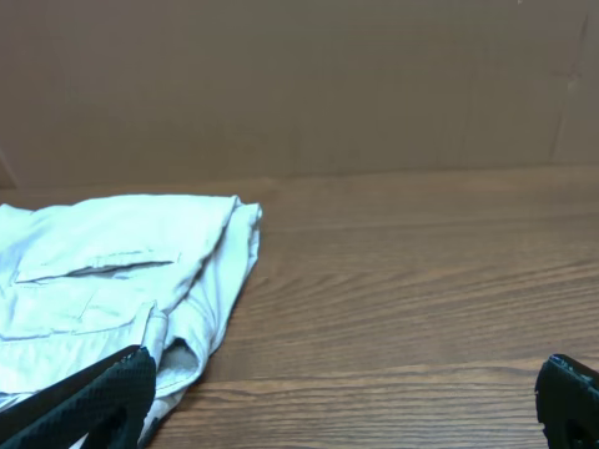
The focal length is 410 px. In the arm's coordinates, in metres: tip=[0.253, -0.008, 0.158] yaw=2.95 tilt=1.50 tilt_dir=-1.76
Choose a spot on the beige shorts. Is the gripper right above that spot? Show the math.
Beige shorts: pixel (99, 286)
Going straight down, the gripper lands: below the picture
Gap right in the picture ≈ -0.203 m
Gap up in the picture ≈ 0.191 m
Picture right, in the arm's axes = (cos(yaw), sin(yaw)) = (cos(2.95), sin(2.95)) = (-0.982, 0.190)
Picture up, in the arm's axes = (-sin(yaw), cos(yaw)) = (-0.190, -0.982)
Move = gap right × picture right + gap up × picture up = -0.203 × (-0.982, 0.190) + 0.191 × (-0.190, -0.982) = (0.163, -0.226) m
Target = tip + move = (0.253, -0.008) + (0.163, -0.226) = (0.416, -0.234) m
Distance to move = √(0.163² + (-0.226)²) = 0.279 m
Lined up (within 0.02 m)? 0.279 ≥ 0.02, so no
